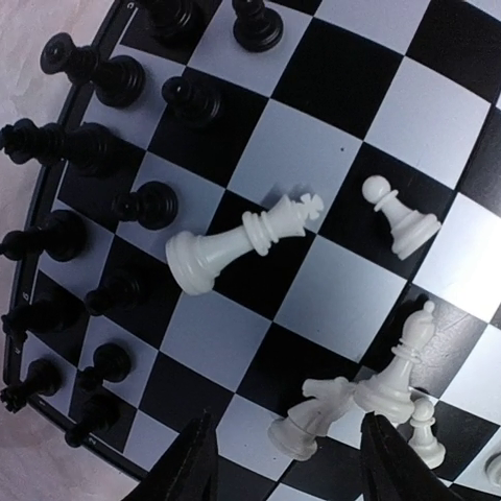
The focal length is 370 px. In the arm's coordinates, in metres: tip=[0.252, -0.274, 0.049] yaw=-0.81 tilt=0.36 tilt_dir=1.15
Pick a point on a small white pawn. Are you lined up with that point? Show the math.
Small white pawn: pixel (431, 451)
Where the gripper would land: (296, 395)
Gap right in the image ≈ 0.047 m
Gap up in the image ≈ -0.021 m
Image right, in the arm's axes = (cos(yaw), sin(yaw)) = (cos(-0.81), sin(-0.81)) = (0.689, -0.724)
Image up, in the arm's axes = (-sin(yaw), cos(yaw)) = (0.724, 0.689)
Move = gap right · image right + gap up · image up = 0.047 · (0.689, -0.724) + (-0.021) · (0.724, 0.689) = (0.017, -0.048) m
Target = tip + move = (0.252, -0.274) + (0.017, -0.048) = (0.269, -0.322) m
Length of the move = √(0.017² + (-0.048)²) = 0.051 m
Lined up (within 0.02 m)? 0.051 ≥ 0.02, so no
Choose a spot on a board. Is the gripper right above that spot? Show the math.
Board: pixel (477, 106)
Where the gripper would land: (296, 395)
Gap right in the image ≈ 0.059 m
Gap up in the image ≈ 0.093 m
Image right, in the arm's axes = (cos(yaw), sin(yaw)) = (cos(-0.81), sin(-0.81)) = (0.689, -0.724)
Image up, in the arm's axes = (-sin(yaw), cos(yaw)) = (0.724, 0.689)
Move = gap right · image right + gap up · image up = 0.059 · (0.689, -0.724) + 0.093 · (0.724, 0.689) = (0.108, 0.021) m
Target = tip + move = (0.252, -0.274) + (0.108, 0.021) = (0.360, -0.253) m
Length of the move = √(0.108² + 0.021²) = 0.110 m
Lined up (within 0.02 m)? 0.110 ≥ 0.02, so no
